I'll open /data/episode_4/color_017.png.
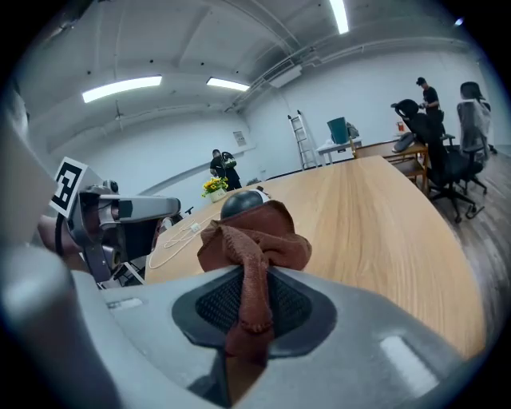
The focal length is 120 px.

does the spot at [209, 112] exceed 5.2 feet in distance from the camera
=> yes
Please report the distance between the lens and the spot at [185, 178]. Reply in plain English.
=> 9.0 feet from the camera.
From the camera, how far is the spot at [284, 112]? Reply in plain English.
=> I'd say 10.6 feet.
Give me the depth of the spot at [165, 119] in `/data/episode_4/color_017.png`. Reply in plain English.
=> About 7.4 feet.
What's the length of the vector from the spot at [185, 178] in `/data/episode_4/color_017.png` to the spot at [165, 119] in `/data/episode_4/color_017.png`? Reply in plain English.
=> They're about 5.5 feet apart.
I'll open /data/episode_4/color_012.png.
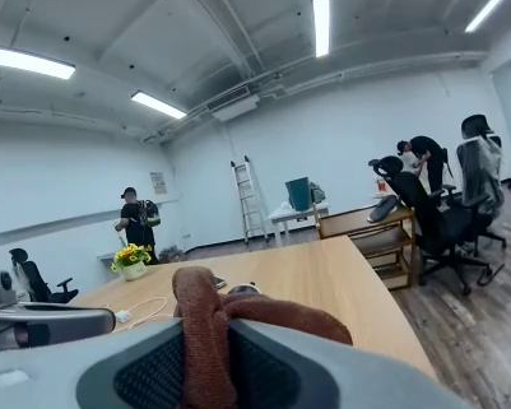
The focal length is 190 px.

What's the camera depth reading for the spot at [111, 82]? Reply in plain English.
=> That's 6.8 feet.
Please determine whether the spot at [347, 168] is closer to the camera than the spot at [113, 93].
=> no
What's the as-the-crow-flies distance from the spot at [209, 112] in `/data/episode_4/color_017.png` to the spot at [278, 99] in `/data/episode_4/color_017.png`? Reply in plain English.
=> Around 7.3 feet.
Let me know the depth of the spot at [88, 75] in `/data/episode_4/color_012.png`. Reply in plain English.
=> The depth is 5.7 feet.
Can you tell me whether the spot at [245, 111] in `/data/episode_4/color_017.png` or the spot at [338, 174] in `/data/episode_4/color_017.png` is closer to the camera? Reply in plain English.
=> Closer: the spot at [338, 174] in `/data/episode_4/color_017.png`
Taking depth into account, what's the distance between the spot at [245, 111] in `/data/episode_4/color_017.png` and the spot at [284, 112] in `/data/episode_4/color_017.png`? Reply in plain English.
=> approx 5.4 feet
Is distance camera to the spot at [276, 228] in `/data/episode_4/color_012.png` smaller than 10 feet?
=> yes
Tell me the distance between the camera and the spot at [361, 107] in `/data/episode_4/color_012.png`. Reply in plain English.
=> Somewhere near 11.8 feet.
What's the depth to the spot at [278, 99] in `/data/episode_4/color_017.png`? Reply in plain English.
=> I'd say 10.2 feet.
